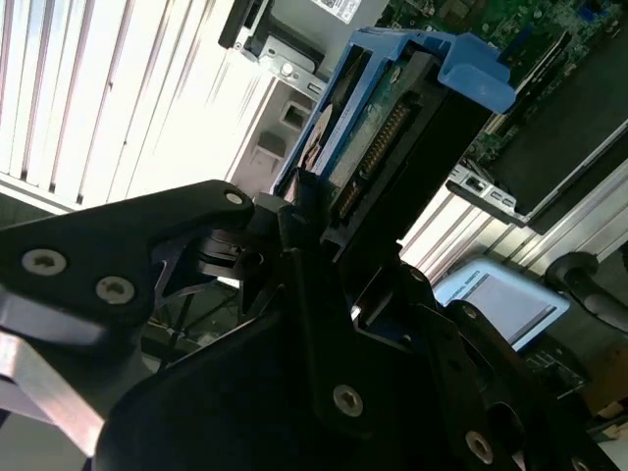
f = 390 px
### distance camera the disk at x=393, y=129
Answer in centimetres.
About 11.0 centimetres.

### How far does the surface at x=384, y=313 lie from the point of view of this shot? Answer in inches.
The depth is 4.7 inches.

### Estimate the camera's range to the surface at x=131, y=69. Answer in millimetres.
Maybe 478 millimetres.

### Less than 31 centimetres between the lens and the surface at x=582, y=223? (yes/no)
No.

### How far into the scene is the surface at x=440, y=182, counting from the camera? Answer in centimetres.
Estimated at 10.9 centimetres.

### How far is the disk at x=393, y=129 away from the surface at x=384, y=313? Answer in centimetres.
About 5.5 centimetres apart.

